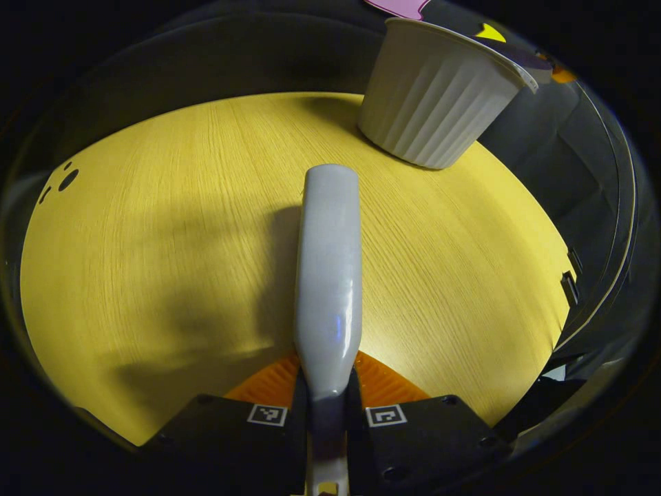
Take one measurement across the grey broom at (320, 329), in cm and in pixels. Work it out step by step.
True span ≈ 3.2 cm
Opposite edges: (295, 329), (361, 329)
Apparent span = 361 - 295 = 66 px
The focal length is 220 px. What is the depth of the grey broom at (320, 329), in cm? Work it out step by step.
Depth = focal length × true span / apparent span = 220 × 3.2 / 66 = 10.7 cm
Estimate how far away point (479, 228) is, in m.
0.213
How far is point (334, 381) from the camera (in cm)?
8.9
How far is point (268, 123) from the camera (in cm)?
22.4
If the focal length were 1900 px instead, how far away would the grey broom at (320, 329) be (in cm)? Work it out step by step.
Depth = focal length × true span / apparent span = 1900 × 3.2 / 66 = 92.1 cm
